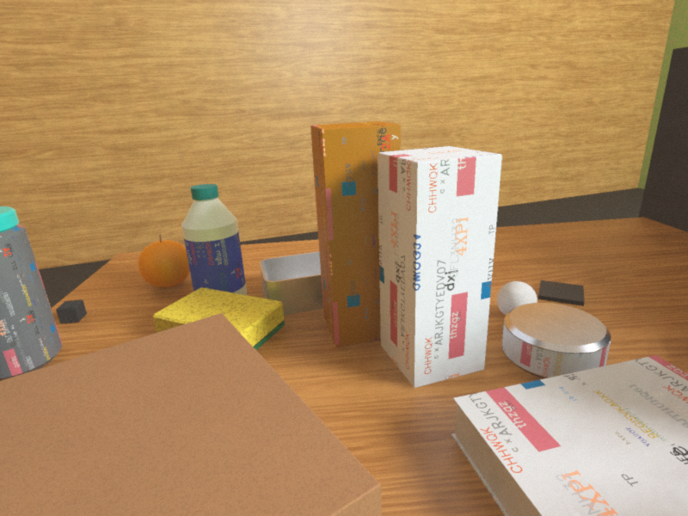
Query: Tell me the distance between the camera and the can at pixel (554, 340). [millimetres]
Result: Approximately 349 mm.
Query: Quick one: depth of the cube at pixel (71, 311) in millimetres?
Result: Approximately 485 mm.
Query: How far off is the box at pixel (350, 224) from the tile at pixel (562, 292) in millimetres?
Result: Approximately 284 mm.
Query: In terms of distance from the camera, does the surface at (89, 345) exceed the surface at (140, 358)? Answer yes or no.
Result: Yes.
